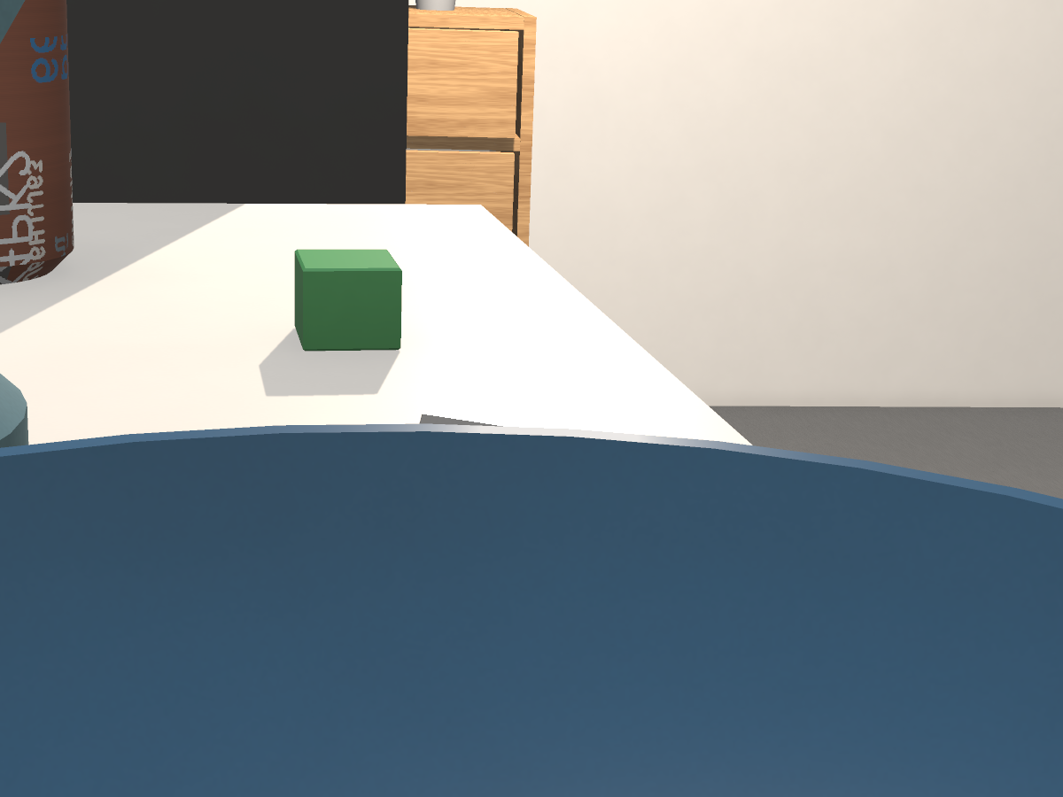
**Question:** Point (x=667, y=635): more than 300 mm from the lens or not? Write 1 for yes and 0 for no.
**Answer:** 0

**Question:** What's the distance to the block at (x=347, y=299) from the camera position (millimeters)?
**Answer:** 414 mm

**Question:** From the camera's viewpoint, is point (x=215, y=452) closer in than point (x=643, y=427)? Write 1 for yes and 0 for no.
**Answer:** 1

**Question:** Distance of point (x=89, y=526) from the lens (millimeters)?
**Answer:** 178 mm

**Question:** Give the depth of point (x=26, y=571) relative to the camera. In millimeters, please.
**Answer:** 174 mm

